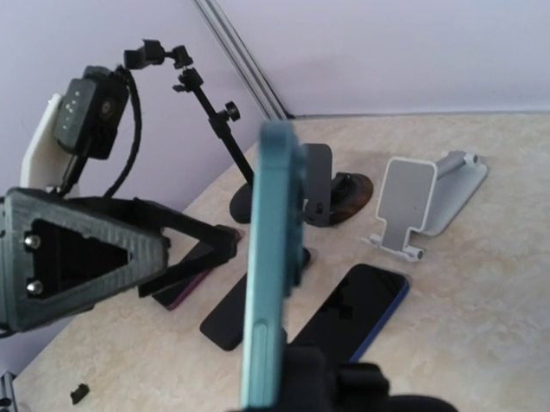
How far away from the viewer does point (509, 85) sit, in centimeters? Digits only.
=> 52.0
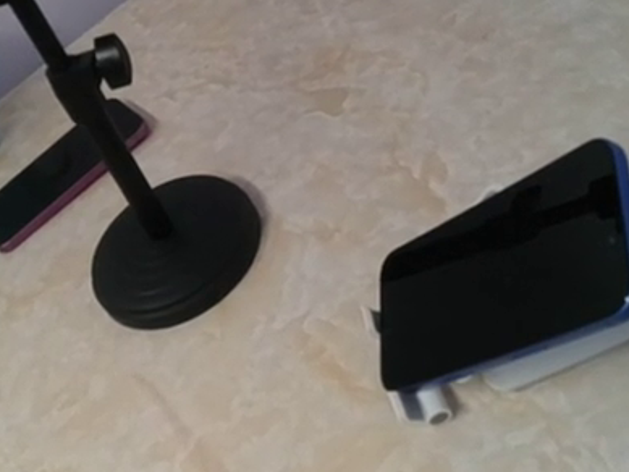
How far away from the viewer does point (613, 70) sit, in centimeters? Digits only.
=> 47.3
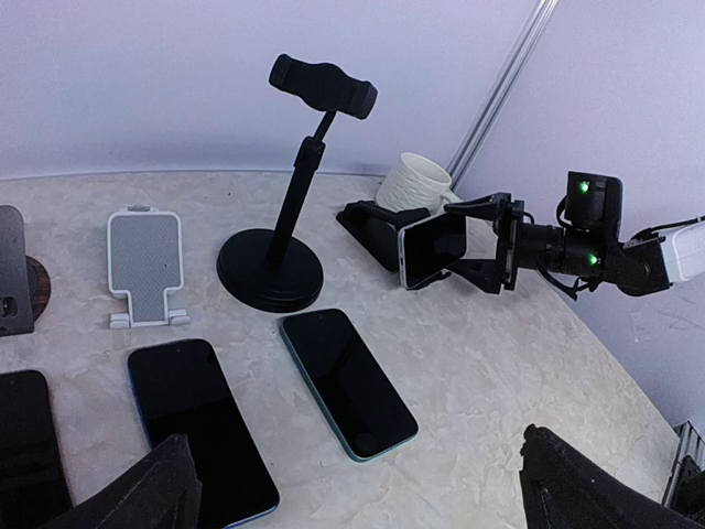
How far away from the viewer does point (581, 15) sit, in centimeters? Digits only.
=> 56.8
